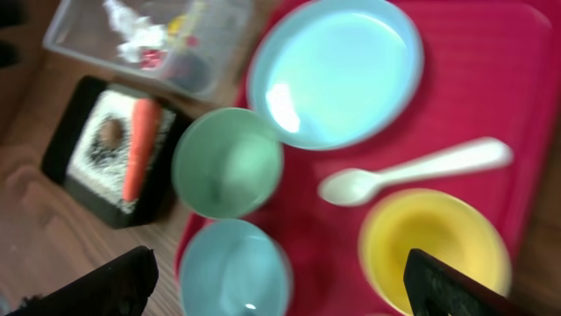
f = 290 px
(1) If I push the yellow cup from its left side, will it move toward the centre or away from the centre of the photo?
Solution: Away from the centre.
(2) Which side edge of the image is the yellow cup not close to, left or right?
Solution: Left.
